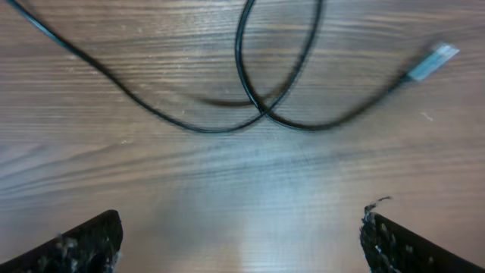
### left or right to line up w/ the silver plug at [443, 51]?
right

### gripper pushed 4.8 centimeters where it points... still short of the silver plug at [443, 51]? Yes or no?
yes

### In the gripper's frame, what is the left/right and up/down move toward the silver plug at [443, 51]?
14.3 centimeters to the right, then 5.1 centimeters up

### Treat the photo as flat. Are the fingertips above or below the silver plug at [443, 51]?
below

